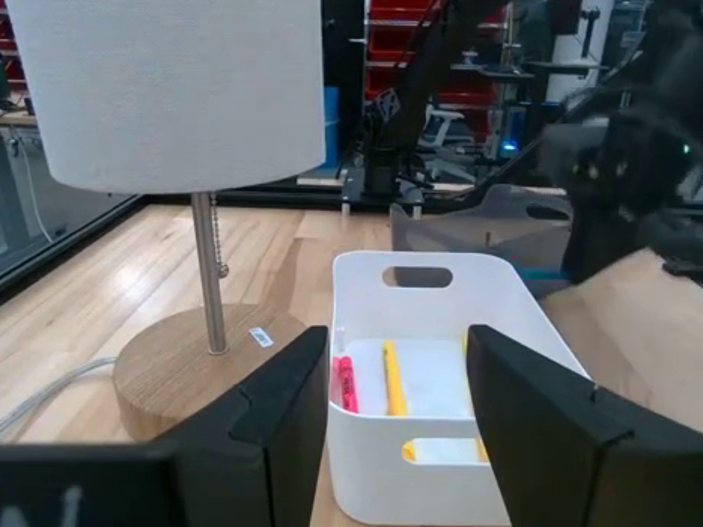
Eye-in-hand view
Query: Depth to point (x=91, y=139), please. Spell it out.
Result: twenty-two centimetres
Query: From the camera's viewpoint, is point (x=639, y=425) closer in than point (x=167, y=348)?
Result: yes
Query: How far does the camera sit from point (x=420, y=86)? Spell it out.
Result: sixty-two centimetres
